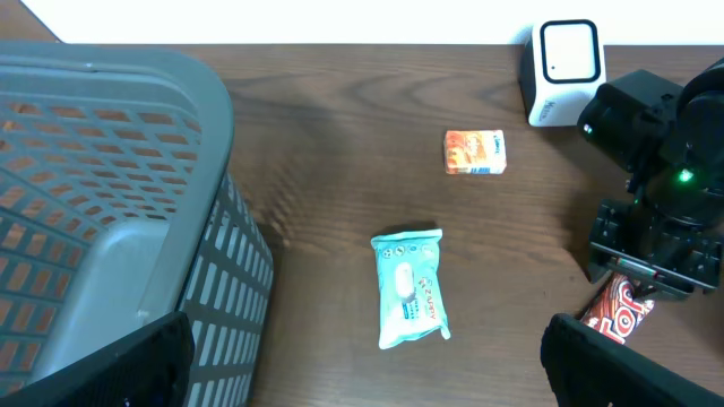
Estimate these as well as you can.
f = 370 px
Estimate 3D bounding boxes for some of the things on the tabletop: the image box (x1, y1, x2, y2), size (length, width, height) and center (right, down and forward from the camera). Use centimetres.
- light blue snack packet: [371, 230, 450, 349], [12.4, 7.6, 3.8], [5.4, 9.6, 41.8] cm

